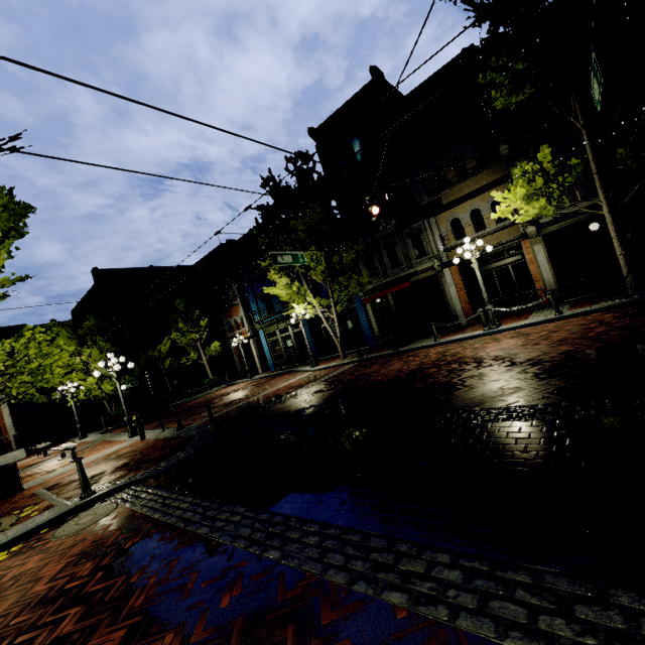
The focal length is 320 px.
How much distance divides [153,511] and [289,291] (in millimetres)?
14396

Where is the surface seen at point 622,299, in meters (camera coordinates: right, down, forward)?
(9.33, -0.71, 10.03)

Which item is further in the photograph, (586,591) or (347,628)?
(347,628)

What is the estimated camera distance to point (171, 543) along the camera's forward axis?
13.5 ft

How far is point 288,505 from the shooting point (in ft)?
13.5

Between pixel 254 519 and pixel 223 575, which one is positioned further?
pixel 254 519

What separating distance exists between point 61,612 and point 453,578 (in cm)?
403

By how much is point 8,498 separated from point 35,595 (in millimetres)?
8033

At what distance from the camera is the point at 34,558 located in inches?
194

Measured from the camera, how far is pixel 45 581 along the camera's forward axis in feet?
13.6

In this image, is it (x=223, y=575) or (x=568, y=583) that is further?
(x=223, y=575)

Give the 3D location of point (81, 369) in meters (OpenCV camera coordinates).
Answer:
(-15.30, 2.97, 20.44)

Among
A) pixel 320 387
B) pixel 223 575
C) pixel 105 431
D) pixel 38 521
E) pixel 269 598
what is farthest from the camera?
pixel 105 431

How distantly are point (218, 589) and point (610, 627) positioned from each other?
2.95m

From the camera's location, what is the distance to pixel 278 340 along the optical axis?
26.2 metres

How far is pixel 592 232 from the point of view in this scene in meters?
13.3

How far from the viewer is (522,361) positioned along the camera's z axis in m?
7.32

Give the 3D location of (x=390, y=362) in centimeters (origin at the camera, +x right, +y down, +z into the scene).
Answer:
(274, 160, 1298)

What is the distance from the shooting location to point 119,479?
7.63 meters

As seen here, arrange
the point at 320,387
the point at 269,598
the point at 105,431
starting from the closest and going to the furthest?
the point at 269,598, the point at 320,387, the point at 105,431

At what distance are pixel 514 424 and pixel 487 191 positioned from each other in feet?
47.6

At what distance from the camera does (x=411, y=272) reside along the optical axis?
17969 millimetres

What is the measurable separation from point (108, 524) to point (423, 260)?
17.0 m
